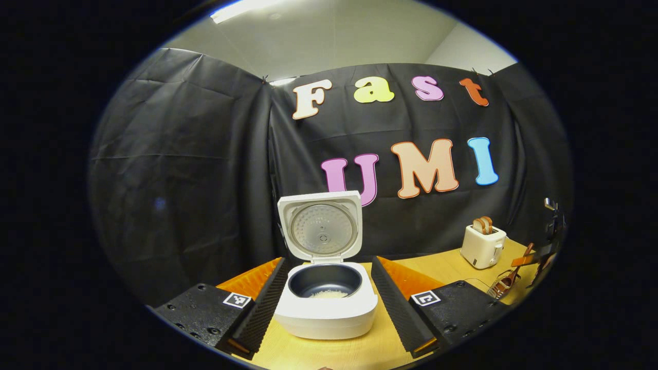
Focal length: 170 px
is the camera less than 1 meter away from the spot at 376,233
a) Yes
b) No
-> a
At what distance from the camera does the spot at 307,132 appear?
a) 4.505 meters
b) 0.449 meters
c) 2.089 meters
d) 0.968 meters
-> d
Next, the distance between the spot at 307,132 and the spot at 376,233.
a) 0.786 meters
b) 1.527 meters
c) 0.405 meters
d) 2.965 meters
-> a
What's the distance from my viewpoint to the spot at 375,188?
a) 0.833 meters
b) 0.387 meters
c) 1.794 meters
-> a
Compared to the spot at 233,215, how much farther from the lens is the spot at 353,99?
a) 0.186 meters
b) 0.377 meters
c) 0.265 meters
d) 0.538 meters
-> a
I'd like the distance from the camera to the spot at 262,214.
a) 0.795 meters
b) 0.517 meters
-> a
